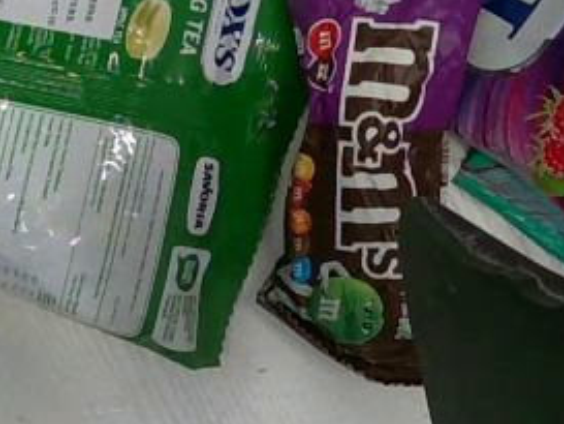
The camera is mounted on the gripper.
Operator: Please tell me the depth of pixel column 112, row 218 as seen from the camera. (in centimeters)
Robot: The camera is 21.6 centimeters from pixel column 112, row 218.
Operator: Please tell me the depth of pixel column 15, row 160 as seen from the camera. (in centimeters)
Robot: The camera is 21.0 centimeters from pixel column 15, row 160.
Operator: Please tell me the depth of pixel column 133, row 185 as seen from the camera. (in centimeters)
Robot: The camera is 21.7 centimeters from pixel column 133, row 185.
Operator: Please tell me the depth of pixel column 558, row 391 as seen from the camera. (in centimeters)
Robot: The camera is 8.9 centimeters from pixel column 558, row 391.
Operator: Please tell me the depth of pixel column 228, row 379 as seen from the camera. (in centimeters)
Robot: The camera is 25.6 centimeters from pixel column 228, row 379.
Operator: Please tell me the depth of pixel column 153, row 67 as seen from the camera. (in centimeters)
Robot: The camera is 21.8 centimeters from pixel column 153, row 67.
